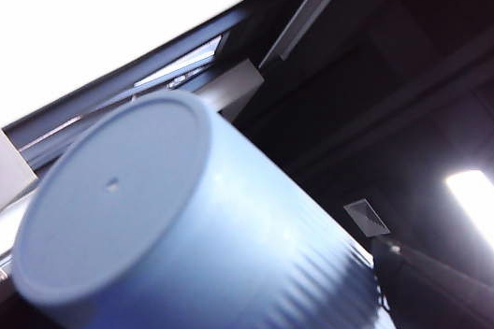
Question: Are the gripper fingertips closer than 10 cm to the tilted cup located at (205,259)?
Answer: yep

